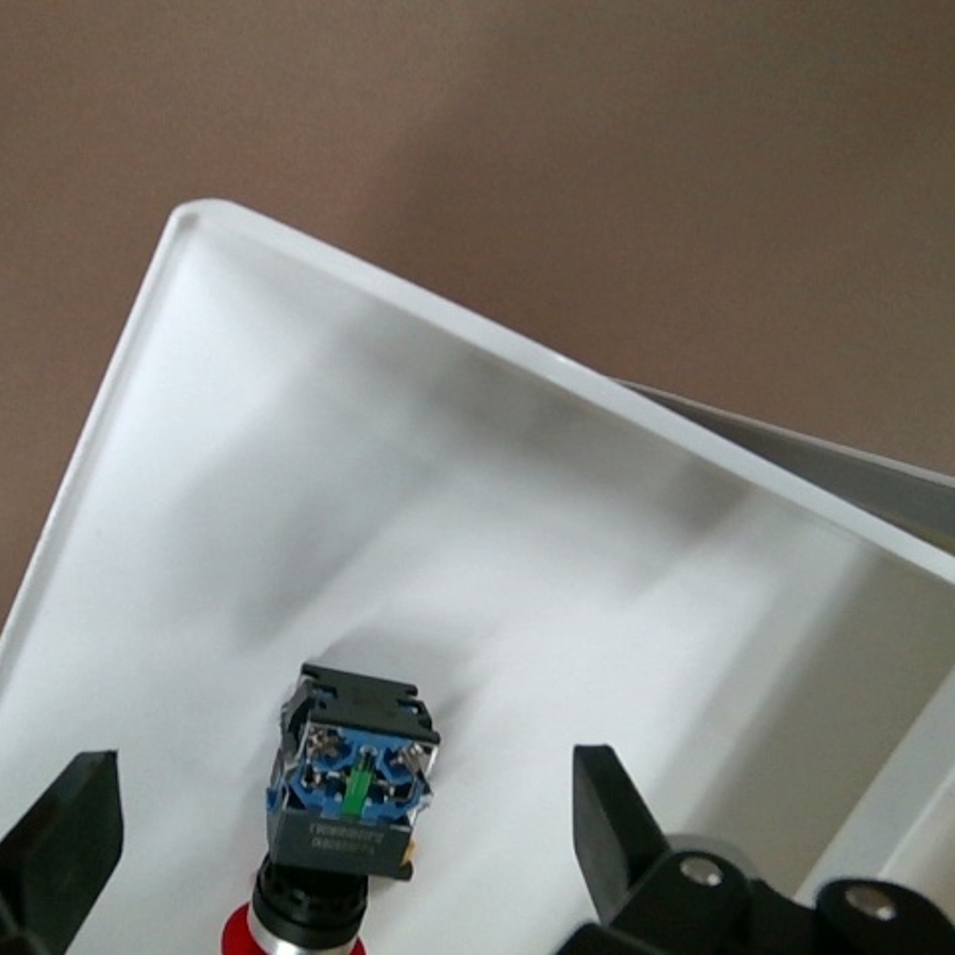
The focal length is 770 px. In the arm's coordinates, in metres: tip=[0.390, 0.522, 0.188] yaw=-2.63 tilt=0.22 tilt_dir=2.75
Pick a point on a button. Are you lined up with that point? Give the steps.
Button: at (355, 782)
Spot straight below the gripper: (338, 711)
Offset right in the image ~ 0.003 m
Offset up in the image ~ -0.017 m
Image right, in the arm's axes = (cos(yaw), sin(yaw)) = (cos(-2.63), sin(-2.63)) = (-0.872, -0.490)
Image up, in the arm's axes = (-sin(yaw), cos(yaw)) = (0.490, -0.872)
Move = offset right * image right + offset up * image up = 0.003 * (-0.872, -0.490) + (-0.017) * (0.490, -0.872) = (-0.011, 0.013) m
New position = tip + move = (0.390, 0.522) + (-0.011, 0.013) = (0.379, 0.535) m
Length of the move = sqrt((-0.011)**2 + 0.013**2) = 0.017 m
Lined up (within 0.02 m)? 0.017 < 0.02, so yes
